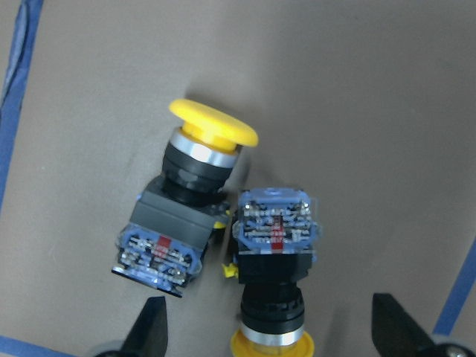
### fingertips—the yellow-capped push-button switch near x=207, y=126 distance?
86 mm

